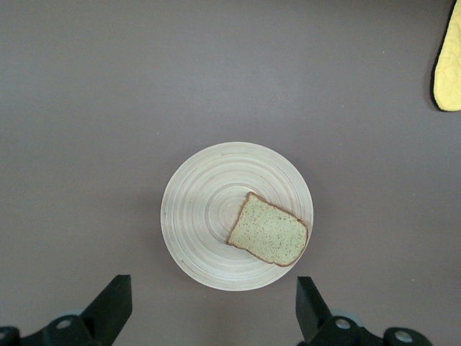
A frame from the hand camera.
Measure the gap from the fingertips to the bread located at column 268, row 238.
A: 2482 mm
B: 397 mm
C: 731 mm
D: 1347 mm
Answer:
B
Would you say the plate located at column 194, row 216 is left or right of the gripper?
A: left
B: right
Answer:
A
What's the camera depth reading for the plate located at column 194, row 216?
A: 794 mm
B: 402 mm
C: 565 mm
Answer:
C
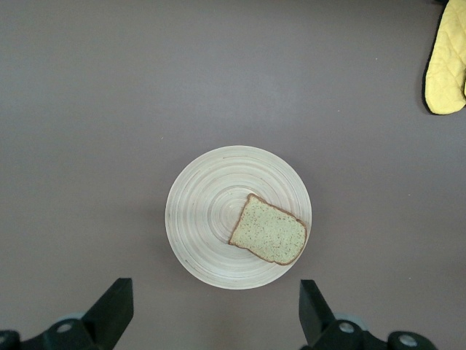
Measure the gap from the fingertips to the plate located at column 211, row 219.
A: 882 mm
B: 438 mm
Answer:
B
